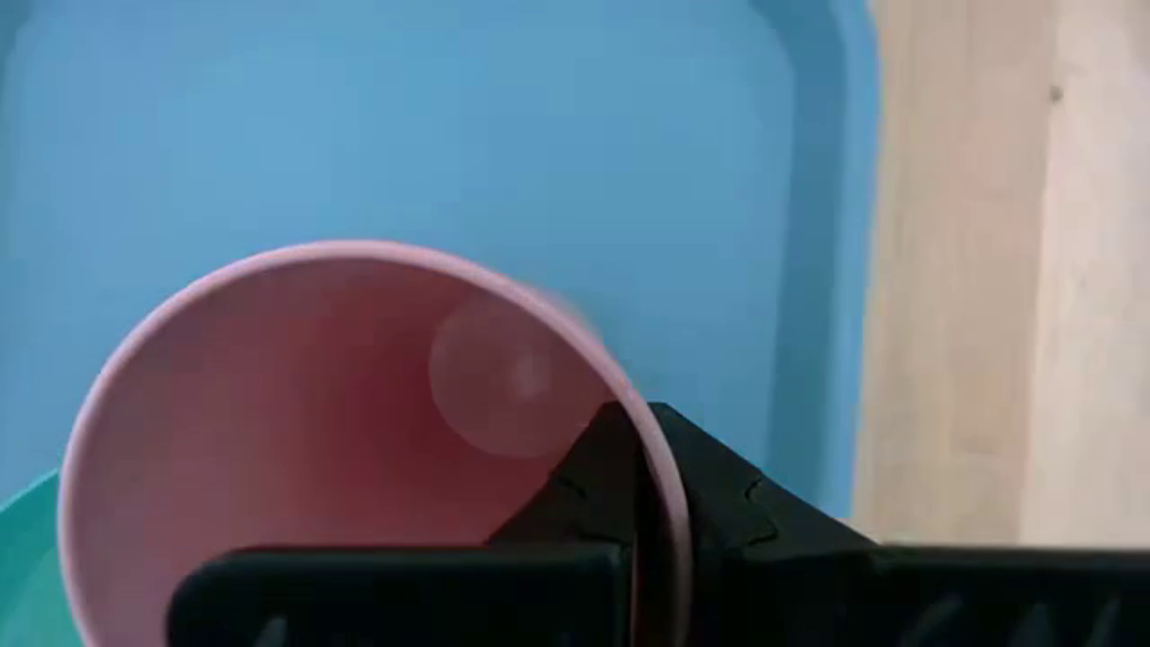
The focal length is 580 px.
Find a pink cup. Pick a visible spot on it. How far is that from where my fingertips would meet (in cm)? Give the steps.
Where the fingertips would meet: pixel (634, 427), depth ≈ 10.9 cm
Pink cup: pixel (326, 401), depth ≈ 12.5 cm
Forward = object depth − fingertip depth = 12.5 − 10.9 = 1.6 cm
Right of the fingertips ≈ -6.5 cm
Down from the fingertips ≈ -0.3 cm
Straight-line distance = √(forward² + right² + down²) = √(1.6² + (-6.5)² + (-0.3)²) = 6.7 cm
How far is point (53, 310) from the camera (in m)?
0.219
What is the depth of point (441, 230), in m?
0.207
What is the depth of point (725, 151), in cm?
19.8
